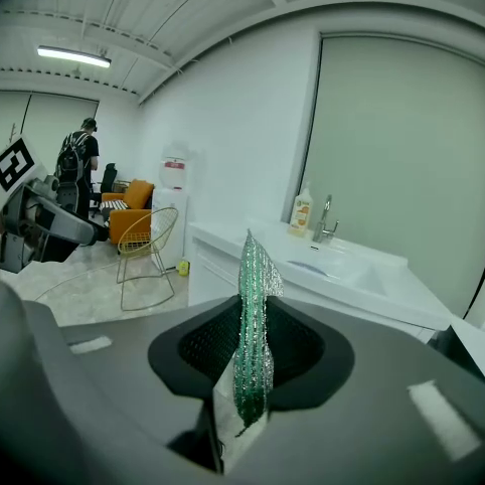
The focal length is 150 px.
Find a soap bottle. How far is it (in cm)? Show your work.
Location: (303, 203)
Edges: (296, 234), (307, 182)
Size in pixels = √((307 − 296)² + (234 − 182)²) = 53 px
Actual size ≈ 28.9 cm
Distance = focal length × actual size / size in pixels = 150 × 28.9 / 53 = 81.8 cm
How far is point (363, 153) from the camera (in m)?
0.758
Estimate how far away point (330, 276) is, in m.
0.693
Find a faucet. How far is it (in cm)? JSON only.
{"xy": [321, 231], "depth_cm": 77.2}
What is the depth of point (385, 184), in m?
0.709
